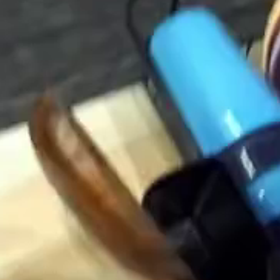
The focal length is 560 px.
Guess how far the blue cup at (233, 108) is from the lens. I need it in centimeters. It's about 34.8 centimeters away.
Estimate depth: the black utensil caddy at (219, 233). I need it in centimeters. Close to 29.7 centimeters.
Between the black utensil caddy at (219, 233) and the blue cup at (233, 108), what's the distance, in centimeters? About 8.8 centimeters apart.
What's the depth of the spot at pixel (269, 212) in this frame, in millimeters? I'd say 322 millimeters.
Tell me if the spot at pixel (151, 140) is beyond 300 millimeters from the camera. yes
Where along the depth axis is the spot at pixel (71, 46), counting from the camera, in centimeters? Roughly 141.6 centimeters from the viewpoint.
